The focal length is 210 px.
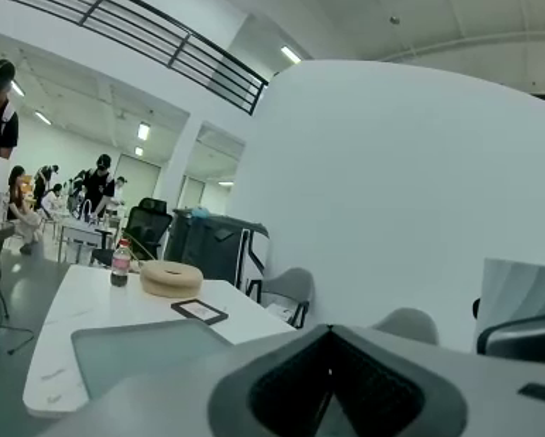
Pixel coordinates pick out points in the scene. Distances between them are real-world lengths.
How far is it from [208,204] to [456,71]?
777.9 centimetres

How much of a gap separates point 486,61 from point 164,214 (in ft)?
22.27

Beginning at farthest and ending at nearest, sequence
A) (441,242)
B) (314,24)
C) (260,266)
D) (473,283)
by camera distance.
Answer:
(314,24) → (260,266) → (441,242) → (473,283)

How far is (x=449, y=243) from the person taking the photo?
3.140 ft

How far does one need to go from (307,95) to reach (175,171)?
78.94 inches

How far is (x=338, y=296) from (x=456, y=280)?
2.739ft

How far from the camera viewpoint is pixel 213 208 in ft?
23.42

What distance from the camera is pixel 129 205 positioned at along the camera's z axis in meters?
6.33

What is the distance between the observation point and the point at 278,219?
2.23 m

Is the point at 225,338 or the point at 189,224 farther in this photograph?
the point at 189,224

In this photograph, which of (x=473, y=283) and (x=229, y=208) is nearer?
(x=473, y=283)

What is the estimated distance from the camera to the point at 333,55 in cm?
415.4

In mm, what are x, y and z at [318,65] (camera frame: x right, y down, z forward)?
(528, -2093, 2516)

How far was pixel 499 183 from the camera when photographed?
0.78 meters

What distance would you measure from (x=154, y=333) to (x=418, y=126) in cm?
183.3

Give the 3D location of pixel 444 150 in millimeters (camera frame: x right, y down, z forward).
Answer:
(1104, -468, 1079)

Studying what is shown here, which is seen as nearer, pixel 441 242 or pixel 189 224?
pixel 441 242

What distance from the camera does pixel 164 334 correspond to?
0.49 meters

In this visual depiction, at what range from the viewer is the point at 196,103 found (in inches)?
116.37

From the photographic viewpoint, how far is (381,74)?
1643 mm

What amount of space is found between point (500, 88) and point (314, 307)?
2.18 meters

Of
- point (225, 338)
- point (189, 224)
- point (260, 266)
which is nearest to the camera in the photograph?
point (225, 338)

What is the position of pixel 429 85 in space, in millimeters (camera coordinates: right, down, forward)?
(1183, -1090, 1229)
